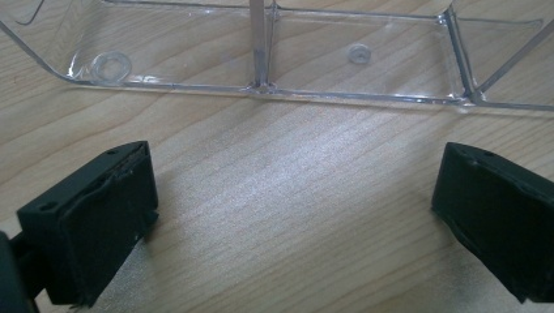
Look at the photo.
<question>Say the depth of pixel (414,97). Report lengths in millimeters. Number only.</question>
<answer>113</answer>
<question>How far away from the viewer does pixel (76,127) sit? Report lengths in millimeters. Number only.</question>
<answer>106</answer>
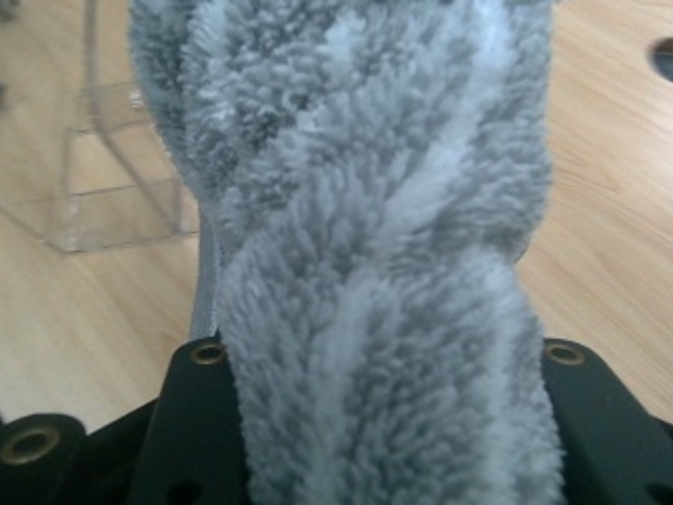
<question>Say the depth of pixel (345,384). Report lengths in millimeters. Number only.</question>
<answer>57</answer>
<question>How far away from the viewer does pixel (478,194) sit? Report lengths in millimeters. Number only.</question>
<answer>61</answer>
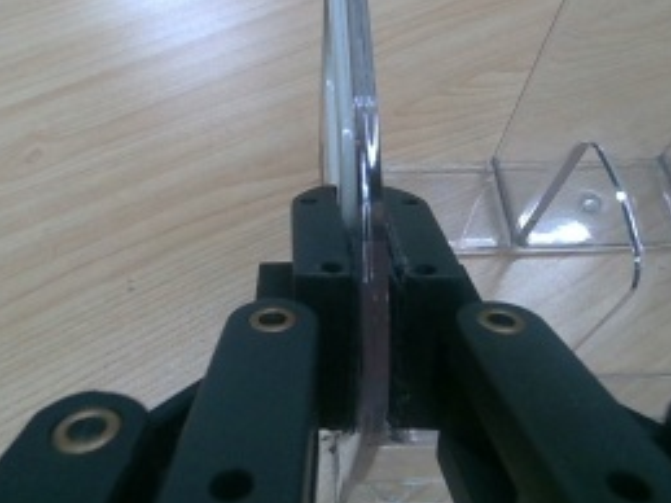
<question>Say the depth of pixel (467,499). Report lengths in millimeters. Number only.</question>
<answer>75</answer>
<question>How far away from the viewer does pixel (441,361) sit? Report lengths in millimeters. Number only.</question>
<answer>84</answer>
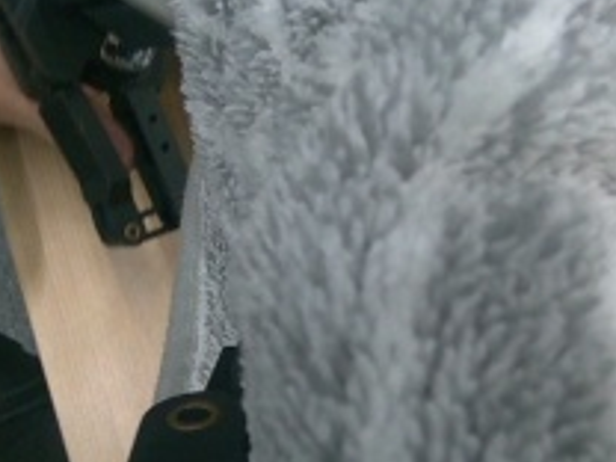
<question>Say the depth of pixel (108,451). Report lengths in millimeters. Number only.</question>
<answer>257</answer>
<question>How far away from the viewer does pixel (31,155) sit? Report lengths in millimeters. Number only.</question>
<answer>299</answer>
